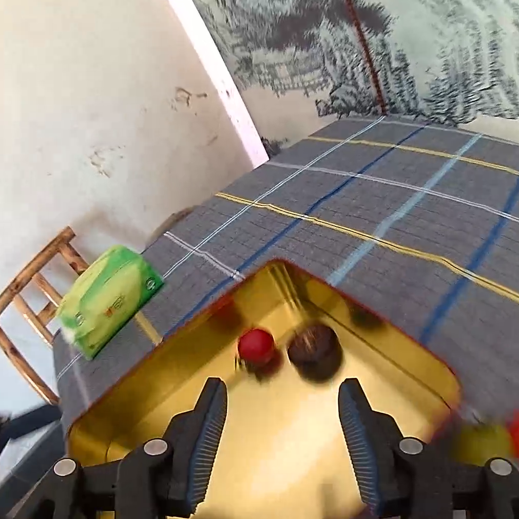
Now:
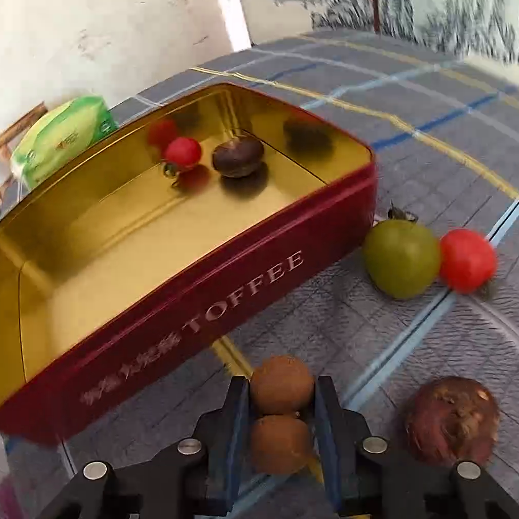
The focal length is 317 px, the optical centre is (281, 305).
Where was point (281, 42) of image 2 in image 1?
[297, 147]
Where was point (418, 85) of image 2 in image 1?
[451, 194]
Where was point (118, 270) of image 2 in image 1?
[222, 475]
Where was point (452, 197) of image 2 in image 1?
[514, 356]
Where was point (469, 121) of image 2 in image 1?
[511, 236]
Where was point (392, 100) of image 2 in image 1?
[435, 225]
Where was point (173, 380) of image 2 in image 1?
out of view
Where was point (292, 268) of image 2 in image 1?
hidden
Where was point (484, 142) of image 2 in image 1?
out of view
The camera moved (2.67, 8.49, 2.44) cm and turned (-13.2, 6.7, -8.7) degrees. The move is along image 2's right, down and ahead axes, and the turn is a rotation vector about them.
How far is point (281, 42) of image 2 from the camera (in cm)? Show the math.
Match in image 1: (297, 147)
Lens distortion: too large to triangulate
Estimated depth ≈ 43.3 cm
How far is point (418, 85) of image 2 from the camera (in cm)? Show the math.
Match in image 1: (451, 194)
Lens distortion: too large to triangulate
Estimated depth ≈ 27.5 cm
